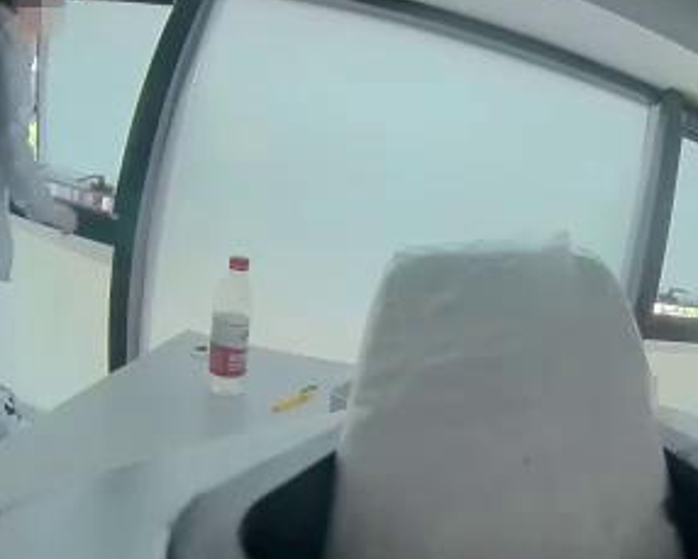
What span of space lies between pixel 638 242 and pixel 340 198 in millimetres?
1028

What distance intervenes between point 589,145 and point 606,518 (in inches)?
52.57

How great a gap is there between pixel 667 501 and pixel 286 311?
119.7cm

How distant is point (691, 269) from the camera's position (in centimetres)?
110.9

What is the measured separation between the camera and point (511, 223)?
3.598 feet

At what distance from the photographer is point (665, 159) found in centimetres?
89.6

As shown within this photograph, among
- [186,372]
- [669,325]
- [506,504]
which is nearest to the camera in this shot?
[506,504]

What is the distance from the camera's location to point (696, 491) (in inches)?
1.79

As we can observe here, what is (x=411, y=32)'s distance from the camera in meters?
1.053

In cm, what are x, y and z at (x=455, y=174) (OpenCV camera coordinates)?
(31.8, -33.1, 109.9)

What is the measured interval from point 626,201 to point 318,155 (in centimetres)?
108.0

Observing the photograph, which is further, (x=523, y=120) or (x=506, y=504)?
(x=523, y=120)

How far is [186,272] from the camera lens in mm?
1240

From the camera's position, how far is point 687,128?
0.874 m

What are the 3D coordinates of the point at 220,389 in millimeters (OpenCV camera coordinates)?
(-213, 177, 634)

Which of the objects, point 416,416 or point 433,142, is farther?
point 433,142

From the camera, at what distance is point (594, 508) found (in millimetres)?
54

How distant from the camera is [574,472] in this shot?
5.7 centimetres

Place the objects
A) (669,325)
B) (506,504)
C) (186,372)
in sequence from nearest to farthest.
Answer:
(506,504), (186,372), (669,325)

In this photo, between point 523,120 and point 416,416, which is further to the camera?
point 523,120

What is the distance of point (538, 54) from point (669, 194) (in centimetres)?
68.6

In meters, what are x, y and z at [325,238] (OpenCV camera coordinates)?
(-0.073, -0.125, 1.174)

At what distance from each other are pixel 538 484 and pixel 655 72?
138.0 cm
